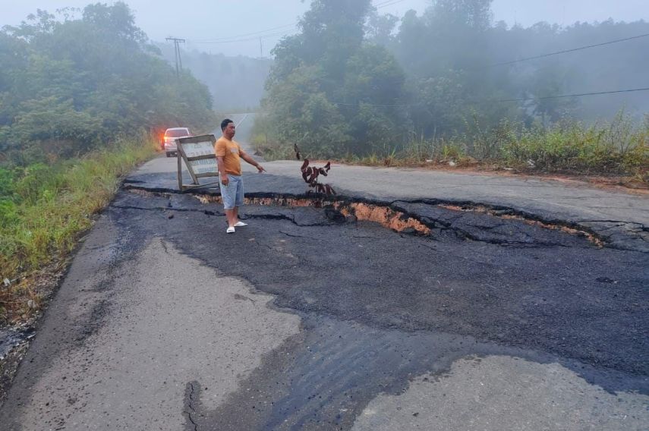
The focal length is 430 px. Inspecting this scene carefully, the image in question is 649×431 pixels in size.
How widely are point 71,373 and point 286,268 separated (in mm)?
2117

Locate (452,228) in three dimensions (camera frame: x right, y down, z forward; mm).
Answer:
(1589, 155, 5320)

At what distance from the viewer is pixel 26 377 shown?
3.10 meters

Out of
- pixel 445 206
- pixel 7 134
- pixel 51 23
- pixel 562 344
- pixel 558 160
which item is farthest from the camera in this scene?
pixel 51 23

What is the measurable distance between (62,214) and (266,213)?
3629mm

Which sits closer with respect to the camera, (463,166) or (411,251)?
(411,251)

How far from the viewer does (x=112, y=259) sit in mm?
5301

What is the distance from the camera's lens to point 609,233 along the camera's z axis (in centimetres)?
471

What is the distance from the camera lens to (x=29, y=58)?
2392cm

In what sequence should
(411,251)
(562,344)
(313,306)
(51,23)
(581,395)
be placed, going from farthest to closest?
(51,23) → (411,251) → (313,306) → (562,344) → (581,395)

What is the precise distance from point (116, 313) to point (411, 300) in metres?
2.67

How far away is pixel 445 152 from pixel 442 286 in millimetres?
6933

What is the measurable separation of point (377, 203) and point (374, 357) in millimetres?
3575

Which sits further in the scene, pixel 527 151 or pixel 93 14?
pixel 93 14

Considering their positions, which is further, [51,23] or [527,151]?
[51,23]

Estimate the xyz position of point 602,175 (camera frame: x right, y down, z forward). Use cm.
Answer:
(482, -69, 745)

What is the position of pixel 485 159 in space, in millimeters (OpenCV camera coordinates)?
(3582, -1242, 9562)

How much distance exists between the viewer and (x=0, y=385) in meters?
3.07

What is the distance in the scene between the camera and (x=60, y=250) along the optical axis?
18.8 feet

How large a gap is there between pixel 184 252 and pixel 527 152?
6.80 m

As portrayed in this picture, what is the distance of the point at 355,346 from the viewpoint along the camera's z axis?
3.09 meters

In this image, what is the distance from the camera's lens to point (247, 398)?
2.66m

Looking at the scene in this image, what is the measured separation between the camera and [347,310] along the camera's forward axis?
3.59m
